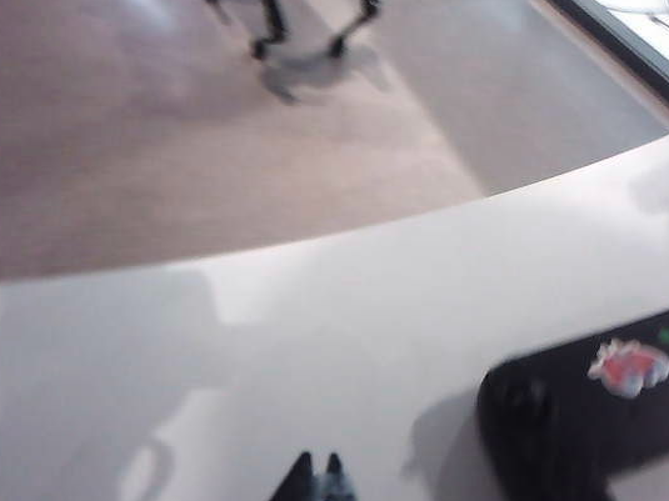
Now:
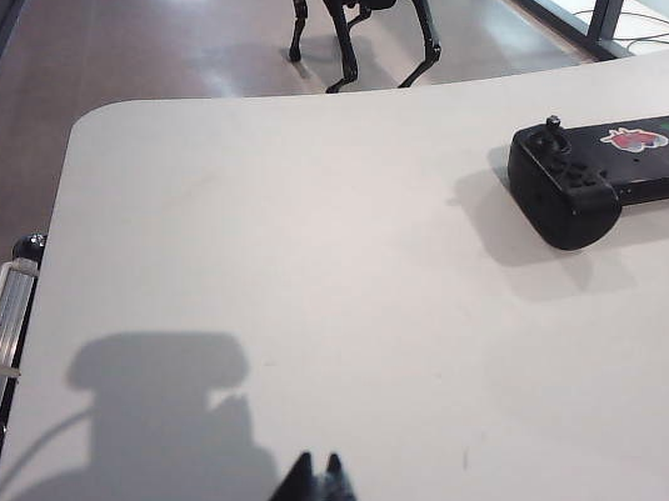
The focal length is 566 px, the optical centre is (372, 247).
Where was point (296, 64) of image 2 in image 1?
[215, 6]
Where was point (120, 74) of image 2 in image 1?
[6, 24]
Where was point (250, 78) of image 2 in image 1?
[163, 26]
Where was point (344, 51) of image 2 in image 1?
[270, 9]
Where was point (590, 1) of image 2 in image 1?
out of view
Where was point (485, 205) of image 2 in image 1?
[451, 472]
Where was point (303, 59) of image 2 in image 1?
out of view
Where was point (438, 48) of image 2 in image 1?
[377, 2]
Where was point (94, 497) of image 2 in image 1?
out of view
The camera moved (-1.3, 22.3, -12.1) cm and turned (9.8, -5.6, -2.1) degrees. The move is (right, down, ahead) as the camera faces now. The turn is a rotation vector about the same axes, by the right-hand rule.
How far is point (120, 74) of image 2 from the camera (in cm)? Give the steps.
Match in image 1: (6, 24)
Lens distortion: small
Corrected for the turn = (6, 24) rotated by (-9.8, 5.6, 2.1) degrees = (101, 128)
Shift in y = 128 - 74 = 54 px
Pixels from centre = 128 - 247 = -119 px
Depth = (focal length × move down - pixels from centre × move ahead) / shift = (566 × 22.3 - (-119) × (-12.1)) / 54 = (12621.8 - 1439.9) / 54 = 11181.9 / 54 = 207.1 cm
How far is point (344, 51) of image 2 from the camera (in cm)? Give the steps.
Match in image 1: (270, 9)
Lens distortion: small
Corrected for the turn = (270, 9) rotated by (-9.8, 5.6, 2.1) degrees = (337, 116)
Shift in y = 116 - 51 = 65 px
Pixels from centre = 116 - 247 = -131 px
Depth = (focal length × move down - pixels from centre × move ahead) / shift = (566 × 22.3 - (-131) × (-12.1)) / 65 = (12621.8 - 1585.1) / 65 = 11036.7 / 65 = 169.8 cm
